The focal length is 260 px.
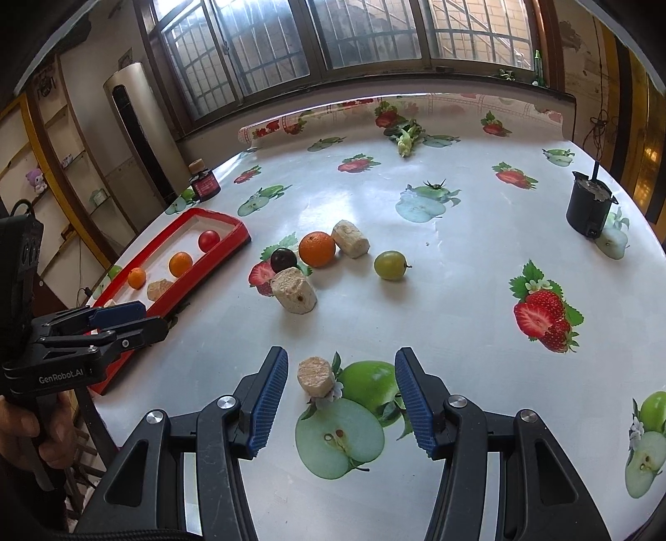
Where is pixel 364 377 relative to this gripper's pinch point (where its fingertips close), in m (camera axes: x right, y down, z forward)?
(0.017, 0.027, 0.043)

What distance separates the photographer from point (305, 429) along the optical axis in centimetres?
15.5

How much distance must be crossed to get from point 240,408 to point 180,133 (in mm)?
2442

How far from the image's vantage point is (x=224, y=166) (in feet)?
1.957

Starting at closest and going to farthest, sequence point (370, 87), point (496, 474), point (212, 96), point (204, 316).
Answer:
1. point (496, 474)
2. point (204, 316)
3. point (370, 87)
4. point (212, 96)

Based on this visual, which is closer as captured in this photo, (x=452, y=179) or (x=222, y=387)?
(x=222, y=387)

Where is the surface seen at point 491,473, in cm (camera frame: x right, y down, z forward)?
(9.3, 11.4, 10.5)

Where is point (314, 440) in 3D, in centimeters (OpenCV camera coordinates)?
(-1.7, 10.2, 14.8)

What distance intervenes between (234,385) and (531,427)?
202 millimetres

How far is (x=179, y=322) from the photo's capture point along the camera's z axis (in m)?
0.252

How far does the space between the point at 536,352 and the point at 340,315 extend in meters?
0.163

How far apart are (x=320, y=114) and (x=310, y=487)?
2.218 feet

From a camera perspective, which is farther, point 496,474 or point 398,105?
point 398,105

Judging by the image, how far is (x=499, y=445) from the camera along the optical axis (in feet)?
0.198

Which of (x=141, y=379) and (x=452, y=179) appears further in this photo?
(x=452, y=179)

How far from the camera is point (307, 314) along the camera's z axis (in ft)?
0.724

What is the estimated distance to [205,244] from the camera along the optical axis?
305mm

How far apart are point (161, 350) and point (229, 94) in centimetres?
208.7

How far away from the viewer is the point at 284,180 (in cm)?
43.6

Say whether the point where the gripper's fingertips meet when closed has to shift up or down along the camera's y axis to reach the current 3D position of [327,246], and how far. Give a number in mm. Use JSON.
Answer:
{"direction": "up", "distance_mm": 75}

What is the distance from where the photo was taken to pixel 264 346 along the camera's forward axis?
0.208 metres

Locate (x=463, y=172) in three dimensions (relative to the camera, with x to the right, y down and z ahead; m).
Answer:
(0.189, -0.175, 0.331)

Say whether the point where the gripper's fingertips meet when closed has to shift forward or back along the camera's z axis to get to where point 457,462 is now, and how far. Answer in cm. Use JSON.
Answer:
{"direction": "back", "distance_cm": 8.0}

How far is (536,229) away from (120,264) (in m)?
0.703

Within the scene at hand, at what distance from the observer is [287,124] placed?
0.549 m

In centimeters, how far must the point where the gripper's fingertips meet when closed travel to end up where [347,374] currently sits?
5.5

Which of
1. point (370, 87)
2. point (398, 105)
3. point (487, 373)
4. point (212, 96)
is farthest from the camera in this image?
point (212, 96)
